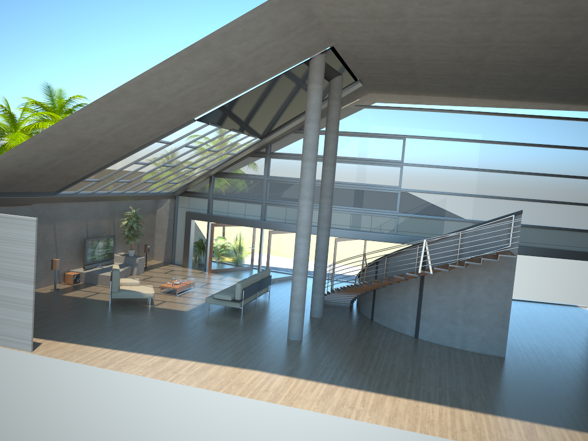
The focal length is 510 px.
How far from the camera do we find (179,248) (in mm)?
21188

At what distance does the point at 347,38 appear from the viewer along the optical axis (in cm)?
1121

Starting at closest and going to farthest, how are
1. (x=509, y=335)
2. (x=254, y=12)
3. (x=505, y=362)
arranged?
(x=254, y=12), (x=505, y=362), (x=509, y=335)

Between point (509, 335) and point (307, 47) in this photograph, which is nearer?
point (307, 47)

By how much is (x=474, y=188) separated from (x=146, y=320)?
37.9 ft

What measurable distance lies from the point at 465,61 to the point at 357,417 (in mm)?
8721

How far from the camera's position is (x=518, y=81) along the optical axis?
14.1 meters

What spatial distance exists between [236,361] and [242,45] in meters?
6.46

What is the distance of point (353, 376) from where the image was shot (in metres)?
10.5

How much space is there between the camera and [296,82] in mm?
13241

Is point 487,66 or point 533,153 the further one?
point 533,153

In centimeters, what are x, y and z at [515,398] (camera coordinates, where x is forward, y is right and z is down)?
(1005, 438, 351)

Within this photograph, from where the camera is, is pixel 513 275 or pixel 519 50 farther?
pixel 513 275

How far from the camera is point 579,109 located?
17.8m

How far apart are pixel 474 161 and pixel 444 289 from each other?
6334 mm

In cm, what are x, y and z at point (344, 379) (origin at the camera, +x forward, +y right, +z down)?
(1031, 103, 322)

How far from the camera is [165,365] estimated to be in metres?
10.3

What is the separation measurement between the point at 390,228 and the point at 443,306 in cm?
542

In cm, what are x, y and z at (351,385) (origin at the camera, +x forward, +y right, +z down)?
(1005, 113, 325)

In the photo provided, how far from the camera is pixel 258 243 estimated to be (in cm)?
2976

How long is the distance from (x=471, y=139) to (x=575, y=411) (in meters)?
10.2

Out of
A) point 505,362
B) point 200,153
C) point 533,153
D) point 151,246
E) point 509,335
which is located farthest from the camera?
point 151,246

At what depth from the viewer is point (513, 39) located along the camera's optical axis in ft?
34.1
